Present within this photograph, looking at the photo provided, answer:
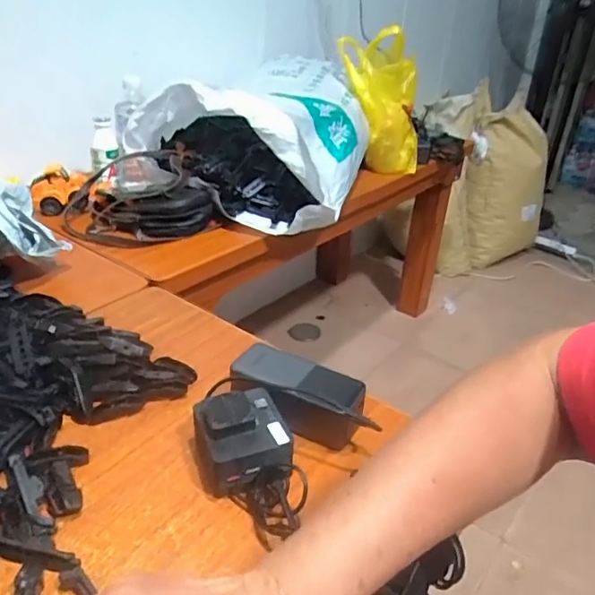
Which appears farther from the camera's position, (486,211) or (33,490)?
(486,211)

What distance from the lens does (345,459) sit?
49.0 cm

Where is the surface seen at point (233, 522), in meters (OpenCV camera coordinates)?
(-0.052, 0.184, 0.434)

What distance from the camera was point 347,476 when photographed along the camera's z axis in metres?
0.472

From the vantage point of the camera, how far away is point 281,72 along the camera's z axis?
4.015 ft

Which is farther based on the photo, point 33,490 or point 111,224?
point 111,224

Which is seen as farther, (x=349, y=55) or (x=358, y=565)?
(x=349, y=55)

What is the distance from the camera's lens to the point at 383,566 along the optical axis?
0.867 ft

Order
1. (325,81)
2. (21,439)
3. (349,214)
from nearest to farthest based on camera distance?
(21,439), (349,214), (325,81)

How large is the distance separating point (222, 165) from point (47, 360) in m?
0.553

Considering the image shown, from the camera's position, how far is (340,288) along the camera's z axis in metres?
1.997

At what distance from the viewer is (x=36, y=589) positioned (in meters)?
0.368

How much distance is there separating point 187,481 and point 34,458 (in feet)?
0.455

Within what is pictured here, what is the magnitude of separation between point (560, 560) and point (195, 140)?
1.118 m

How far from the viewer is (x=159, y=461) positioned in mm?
480

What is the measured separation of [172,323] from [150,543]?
308 mm

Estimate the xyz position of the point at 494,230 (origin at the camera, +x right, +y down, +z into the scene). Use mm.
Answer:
(826, -280, 2226)

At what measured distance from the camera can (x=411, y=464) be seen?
0.285m

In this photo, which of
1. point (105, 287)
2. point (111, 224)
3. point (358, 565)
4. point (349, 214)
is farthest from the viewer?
point (349, 214)

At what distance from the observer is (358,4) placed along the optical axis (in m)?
1.650

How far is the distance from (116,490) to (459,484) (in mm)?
300

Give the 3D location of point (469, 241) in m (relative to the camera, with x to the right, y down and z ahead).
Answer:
(0.706, -0.229, 2.168)

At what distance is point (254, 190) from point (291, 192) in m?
0.068
